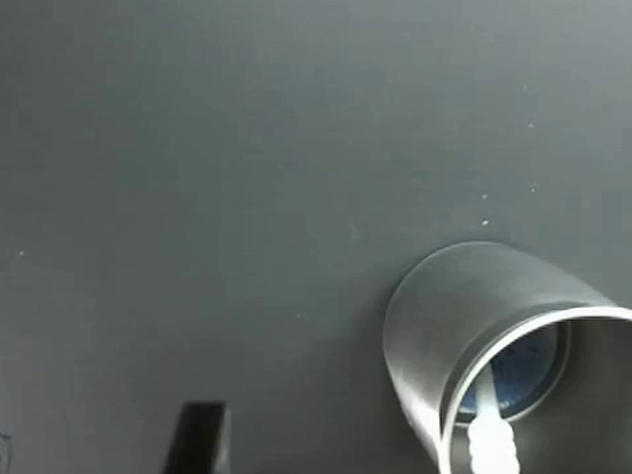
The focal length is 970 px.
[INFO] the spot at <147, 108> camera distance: 49.4 centimeters.
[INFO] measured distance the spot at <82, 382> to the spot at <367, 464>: 15.6 centimeters.
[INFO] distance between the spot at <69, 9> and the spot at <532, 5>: 22.8 centimeters.
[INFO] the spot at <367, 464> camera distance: 50.2 centimeters.
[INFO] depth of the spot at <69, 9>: 49.3 centimeters.
